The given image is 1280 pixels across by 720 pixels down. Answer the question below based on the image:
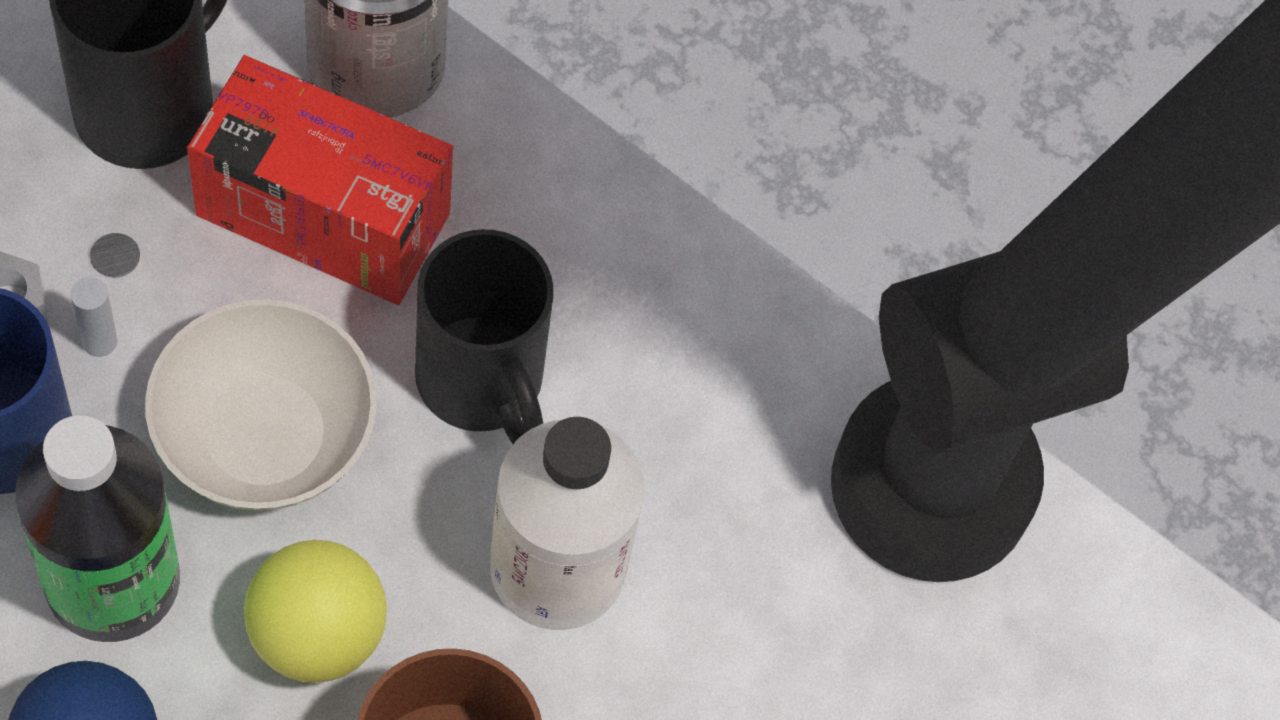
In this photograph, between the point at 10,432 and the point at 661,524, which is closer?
the point at 10,432

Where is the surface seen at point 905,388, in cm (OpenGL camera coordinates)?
(12.0, -1.3, -120.6)

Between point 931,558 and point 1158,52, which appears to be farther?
point 1158,52

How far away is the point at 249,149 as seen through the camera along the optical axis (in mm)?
1315

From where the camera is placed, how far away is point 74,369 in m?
1.336

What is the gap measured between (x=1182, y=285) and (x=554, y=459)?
313 mm

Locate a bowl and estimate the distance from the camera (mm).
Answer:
(260,404), 1333 mm

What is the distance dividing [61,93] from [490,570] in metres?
0.350

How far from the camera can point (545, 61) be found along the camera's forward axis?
2.351 meters

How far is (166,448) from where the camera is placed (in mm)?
1291

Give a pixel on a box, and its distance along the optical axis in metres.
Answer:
(321, 179), 1.312 metres

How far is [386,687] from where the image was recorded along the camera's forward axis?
1.210m

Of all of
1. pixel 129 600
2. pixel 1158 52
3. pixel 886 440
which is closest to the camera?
pixel 129 600

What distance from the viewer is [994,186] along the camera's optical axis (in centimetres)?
233.6

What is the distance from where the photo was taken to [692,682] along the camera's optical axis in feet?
4.246

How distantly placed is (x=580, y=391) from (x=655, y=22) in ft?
3.516

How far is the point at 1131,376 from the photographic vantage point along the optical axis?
226.7 cm

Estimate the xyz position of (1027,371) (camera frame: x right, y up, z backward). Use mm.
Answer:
(164, -5, -1126)

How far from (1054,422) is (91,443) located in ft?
4.073
